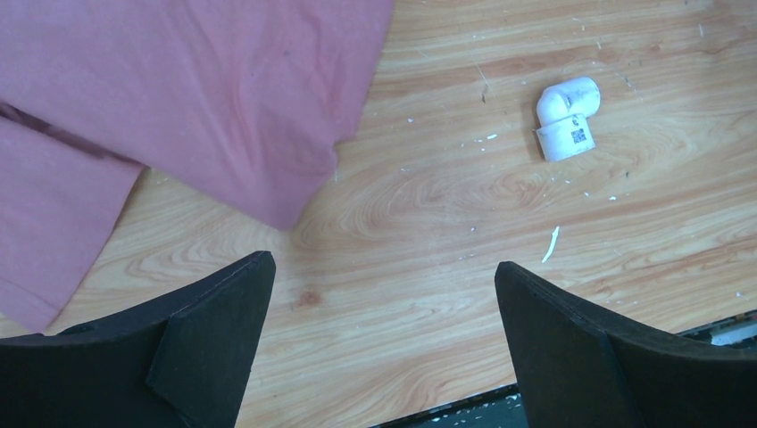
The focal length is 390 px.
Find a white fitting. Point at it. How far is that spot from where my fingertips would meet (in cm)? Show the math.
Where the fingertips would meet: pixel (383, 266), depth ≈ 14.9 cm
White fitting: pixel (569, 102), depth ≈ 29.3 cm
Forward = object depth − fingertip depth = 29.3 − 14.9 = 14.4 cm
Right of the fingertips ≈ 14.1 cm
Down from the fingertips ≈ -10.7 cm
Straight-line distance = √(forward² + right² + down²) = √(14.4² + 14.1² + (-10.7)²) = 22.8 cm
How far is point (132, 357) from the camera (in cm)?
6.9
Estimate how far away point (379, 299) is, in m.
0.31
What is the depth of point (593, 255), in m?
0.34
